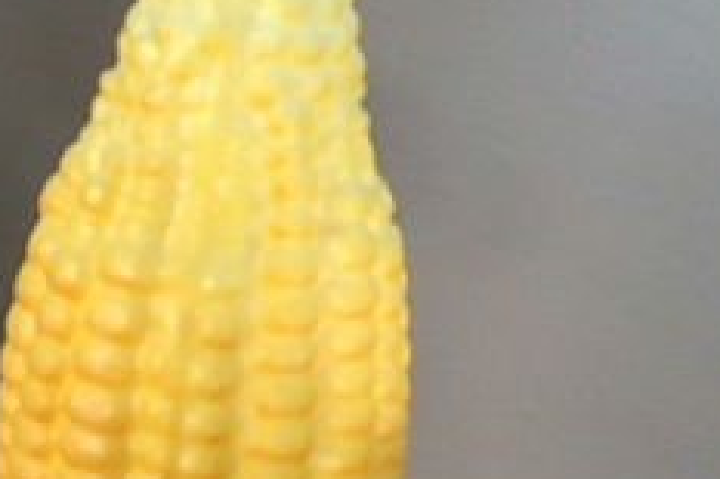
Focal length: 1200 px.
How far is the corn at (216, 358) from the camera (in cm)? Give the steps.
True size ≈ 3.6 cm
Endpoints: (5, 348), (406, 368)
Size in pixels = √((406 - 5)² + (368 - 348)²) = 401 px
Depth = focal length × true size / size in pixels = 1200 × 3.6 / 401 = 10.8 cm
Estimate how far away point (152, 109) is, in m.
0.104
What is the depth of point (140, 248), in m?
0.100
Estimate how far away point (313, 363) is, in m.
0.103
